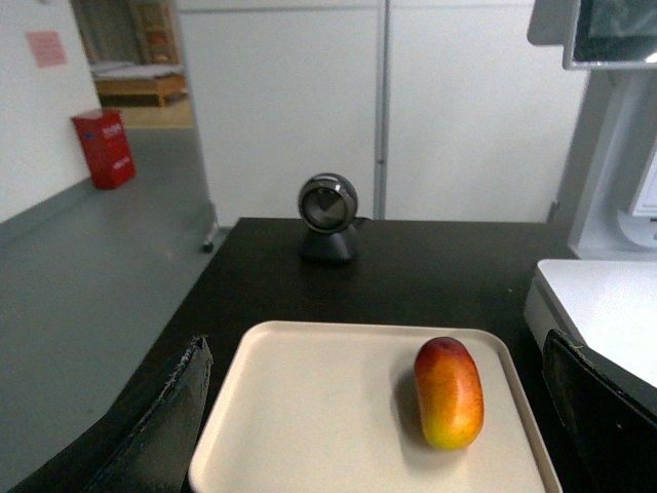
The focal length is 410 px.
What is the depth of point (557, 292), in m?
0.417
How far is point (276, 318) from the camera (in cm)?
53.0
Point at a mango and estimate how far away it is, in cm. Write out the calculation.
Position in the image: (449, 392)
Endpoints: (440, 337), (458, 448)
Size in the image = √((458 - 440)² + (448 - 337)²) = 112 px
Actual size ≈ 10.4 cm
Distance = focal length × actual size / size in the image = 410 × 10.4 / 112 = 38.1 cm
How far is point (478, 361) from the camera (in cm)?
45.3
